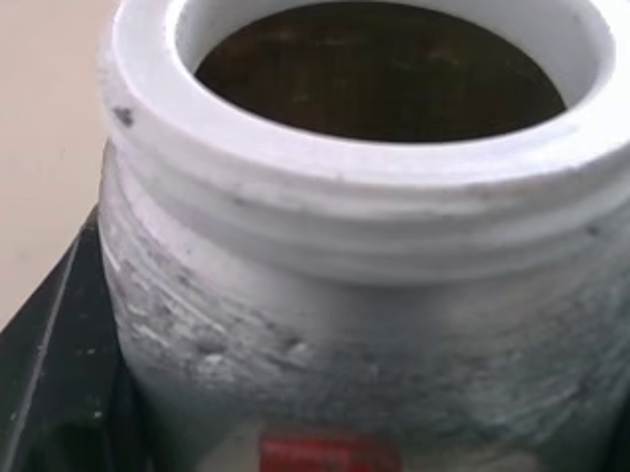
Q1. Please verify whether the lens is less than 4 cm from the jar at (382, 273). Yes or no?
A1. no

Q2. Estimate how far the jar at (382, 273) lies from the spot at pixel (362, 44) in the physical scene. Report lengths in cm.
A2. approximately 2.9 cm

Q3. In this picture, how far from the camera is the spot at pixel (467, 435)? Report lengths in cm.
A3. approximately 5.9 cm

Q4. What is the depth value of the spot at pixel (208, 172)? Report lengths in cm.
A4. approximately 4.9 cm

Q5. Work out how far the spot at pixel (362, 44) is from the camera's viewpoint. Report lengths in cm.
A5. approximately 7.2 cm

